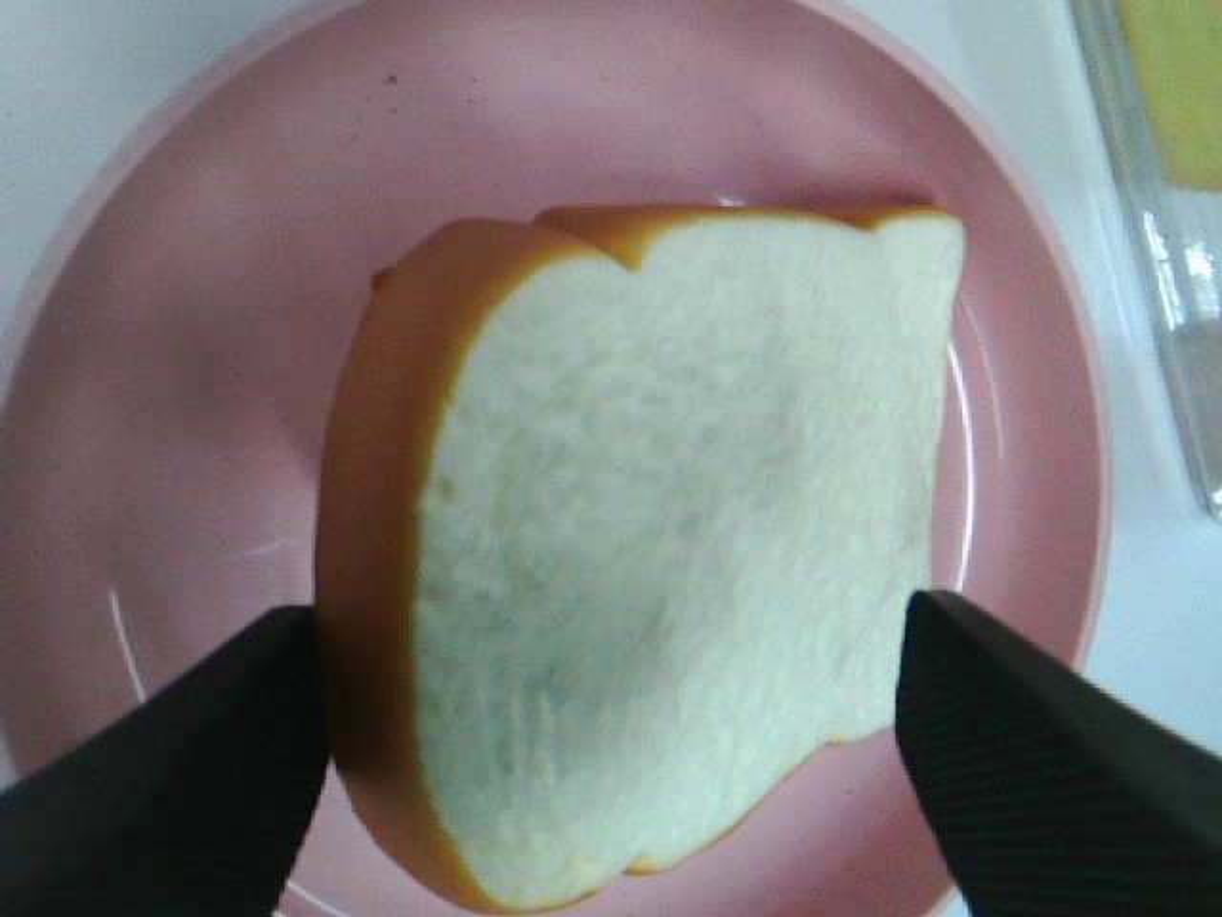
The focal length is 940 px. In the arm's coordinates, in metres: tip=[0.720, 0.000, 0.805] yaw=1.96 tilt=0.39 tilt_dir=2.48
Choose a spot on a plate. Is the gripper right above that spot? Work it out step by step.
Plate: pixel (176, 367)
Spot straight below the gripper: (484, 520)
Error right in the image ≈ -0.052 m
Error up in the image ≈ 0.031 m
Image right, in the arm's axes = (cos(yaw), sin(yaw)) = (cos(1.96), sin(1.96)) = (-0.379, 0.925)
Image up, in the arm's axes = (-sin(yaw), cos(yaw)) = (-0.925, -0.379)
Move = error right × image right + error up × image up = -0.052 × (-0.379, 0.925) + 0.031 × (-0.925, -0.379) = (-0.009, -0.060) m
Goal = tip + move = (0.720, 0.000) + (-0.009, -0.060) = (0.711, -0.060) m
Length of the move = √((-0.009)² + (-0.060)²) = 0.061 m
Lined up (within 0.02 m)? 0.061 ≥ 0.02, so no
